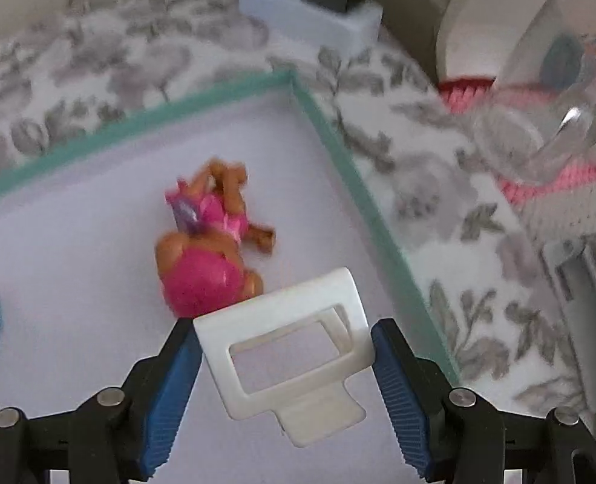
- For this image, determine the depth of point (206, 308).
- I'd say 14 cm.
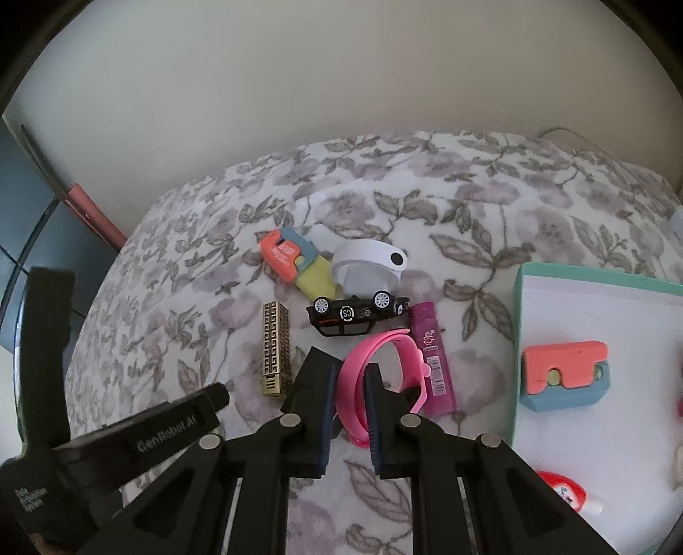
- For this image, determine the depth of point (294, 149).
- I'd say 41 cm.
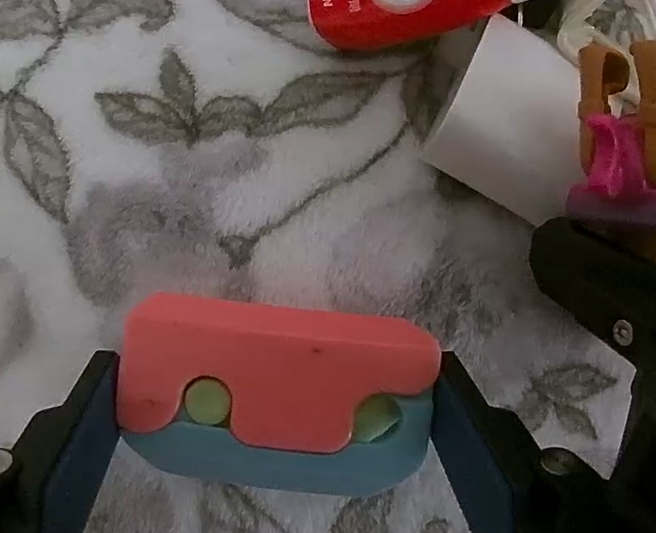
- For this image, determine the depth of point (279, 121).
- I'd say 13 cm.
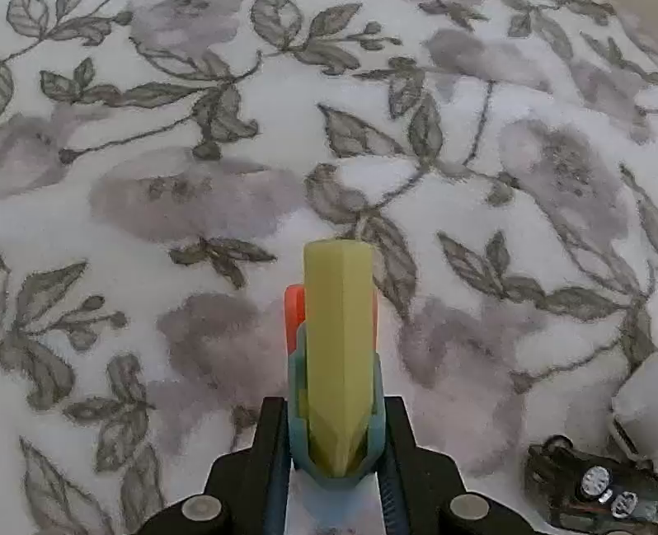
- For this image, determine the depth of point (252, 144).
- I'd say 20 cm.
